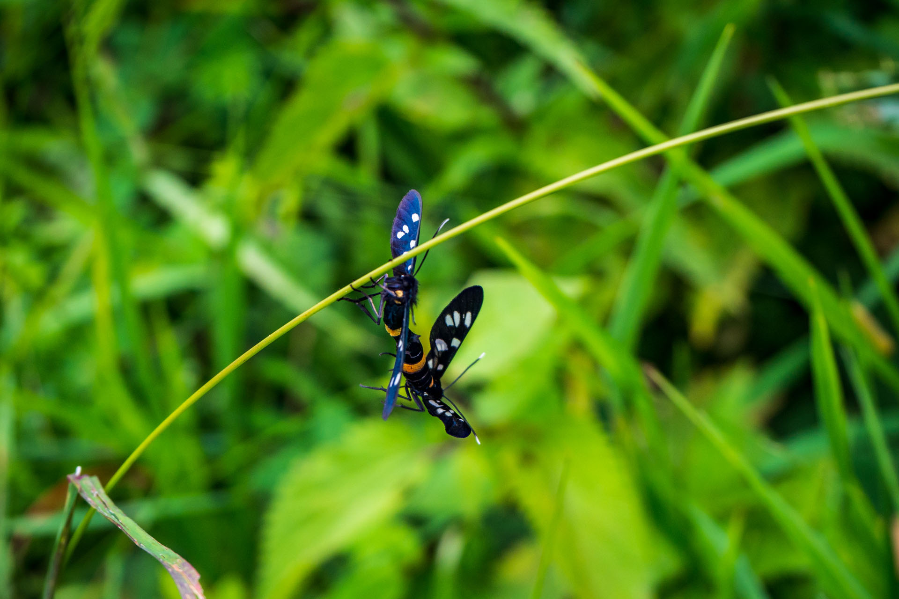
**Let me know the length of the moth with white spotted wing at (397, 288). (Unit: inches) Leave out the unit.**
1.4

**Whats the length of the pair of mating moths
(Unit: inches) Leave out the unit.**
1.4

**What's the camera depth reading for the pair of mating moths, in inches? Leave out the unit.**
4.3

